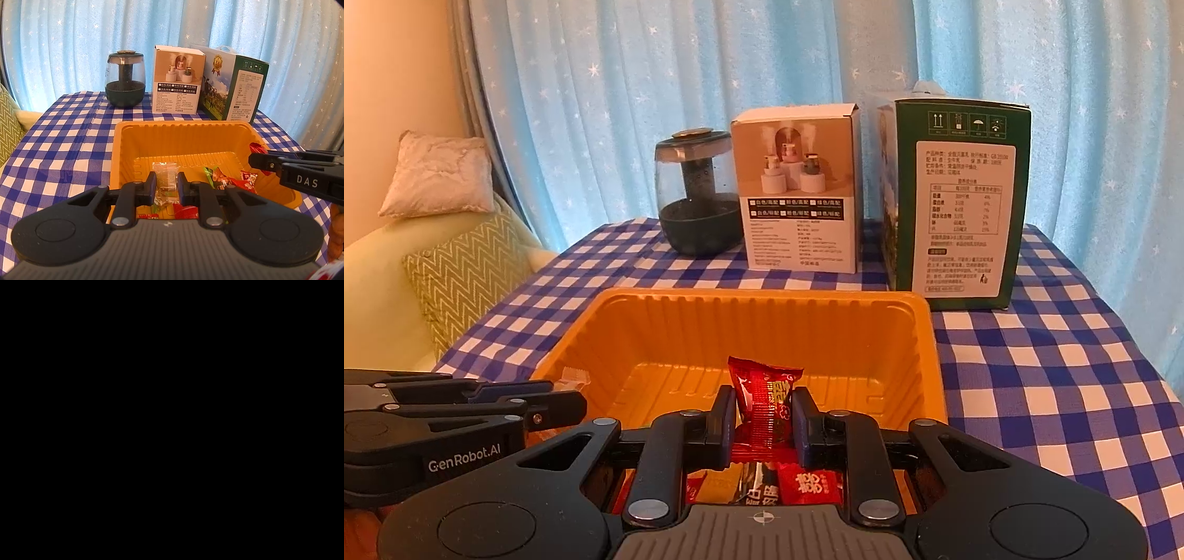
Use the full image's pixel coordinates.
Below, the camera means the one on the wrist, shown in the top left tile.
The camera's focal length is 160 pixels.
<question>the depth at the red snack at column 257, row 148 (meters)? Use a full sentence.</question>
<answer>Measured from the camera, the red snack at column 257, row 148 is 0.18 metres away.</answer>
<question>the depth at the green milk carton box at column 234, row 86 (meters)? Use a full sentence.</question>
<answer>Measured from the camera, the green milk carton box at column 234, row 86 is 0.36 metres away.</answer>
<question>the depth at point column 112, row 52 (meters)? Use a full sentence.</question>
<answer>Measured from the camera, point column 112, row 52 is 0.63 metres away.</answer>
